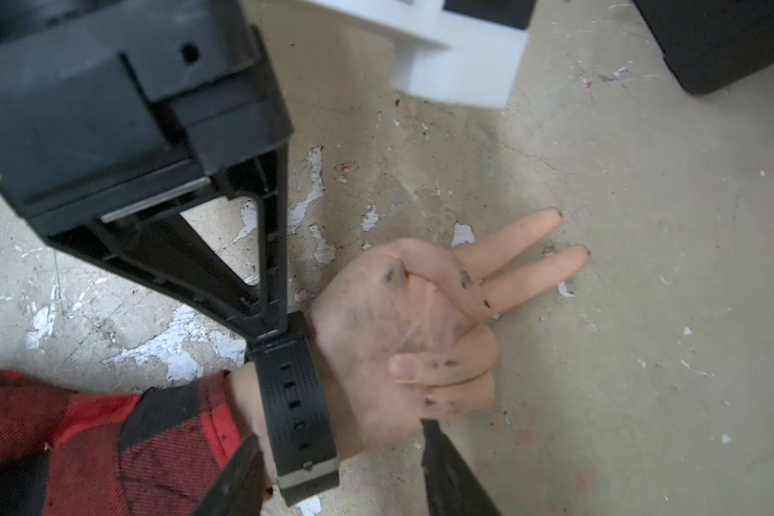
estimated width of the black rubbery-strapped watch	2.2 centimeters
